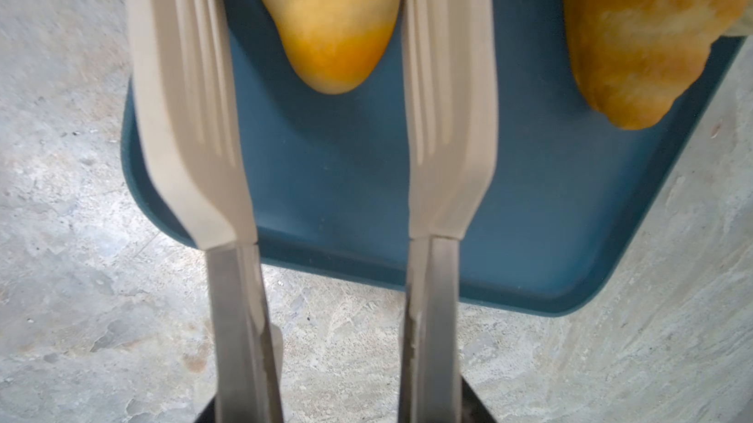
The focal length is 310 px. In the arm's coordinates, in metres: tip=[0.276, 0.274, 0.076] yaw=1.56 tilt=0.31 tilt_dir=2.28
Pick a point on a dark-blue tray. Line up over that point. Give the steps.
Dark-blue tray: pixel (343, 199)
Spot straight below the gripper: (310, 278)
Offset right in the picture ≈ 0.018 m
Offset up in the picture ≈ 0.030 m
Picture right, in the arm's axes = (cos(yaw), sin(yaw)) = (cos(1.56), sin(1.56)) = (0.011, 1.000)
Picture up, in the arm's axes = (-sin(yaw), cos(yaw)) = (-1.000, 0.011)
Move = offset right × picture right + offset up × picture up = 0.018 × (0.011, 1.000) + 0.030 × (-1.000, 0.011) = (-0.030, 0.018) m
Target = tip + move = (0.276, 0.274) + (-0.030, 0.018) = (0.246, 0.292) m
Length of the move = √((-0.030)² + 0.018²) = 0.035 m
Lined up already (within 0.02 m)? 0.035 ≥ 0.02, so no
